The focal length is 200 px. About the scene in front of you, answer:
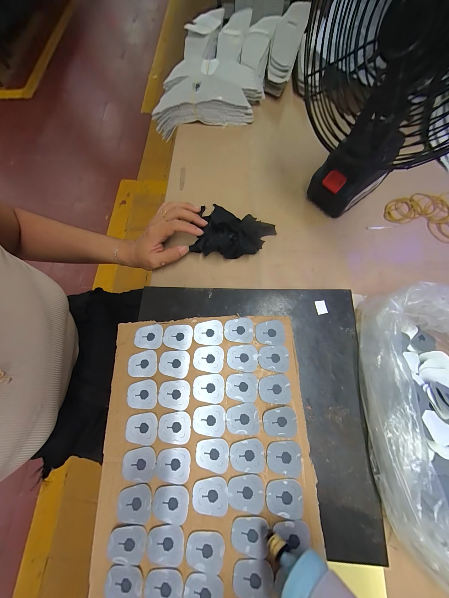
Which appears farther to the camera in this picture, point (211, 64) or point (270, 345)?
point (211, 64)

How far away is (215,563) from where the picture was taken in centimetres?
19.5

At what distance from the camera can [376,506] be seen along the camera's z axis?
211mm

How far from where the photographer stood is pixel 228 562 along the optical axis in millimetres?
195

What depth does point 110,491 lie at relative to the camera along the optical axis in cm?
21.9

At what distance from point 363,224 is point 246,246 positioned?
215 millimetres

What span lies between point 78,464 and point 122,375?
3.497 ft

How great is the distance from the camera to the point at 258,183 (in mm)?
391

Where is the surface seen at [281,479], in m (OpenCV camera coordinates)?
(0.063, 0.201, 0.216)

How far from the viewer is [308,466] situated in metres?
0.222

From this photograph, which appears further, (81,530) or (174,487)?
(81,530)

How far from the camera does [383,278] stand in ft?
1.038

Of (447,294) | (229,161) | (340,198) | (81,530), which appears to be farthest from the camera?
(81,530)

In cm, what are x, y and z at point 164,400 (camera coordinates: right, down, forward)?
(-7.5, 12.8, 24.3)

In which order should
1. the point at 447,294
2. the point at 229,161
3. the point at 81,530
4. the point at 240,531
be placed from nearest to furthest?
the point at 240,531
the point at 447,294
the point at 229,161
the point at 81,530

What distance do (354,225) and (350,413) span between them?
298mm

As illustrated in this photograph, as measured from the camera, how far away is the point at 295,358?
0.856ft

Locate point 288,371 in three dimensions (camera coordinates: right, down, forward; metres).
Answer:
(0.079, 0.093, 0.250)

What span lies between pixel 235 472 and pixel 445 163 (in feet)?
2.012

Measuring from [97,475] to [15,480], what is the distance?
13.84 inches

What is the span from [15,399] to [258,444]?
0.251 meters

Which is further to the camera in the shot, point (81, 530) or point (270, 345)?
point (81, 530)

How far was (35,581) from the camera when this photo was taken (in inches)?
28.17
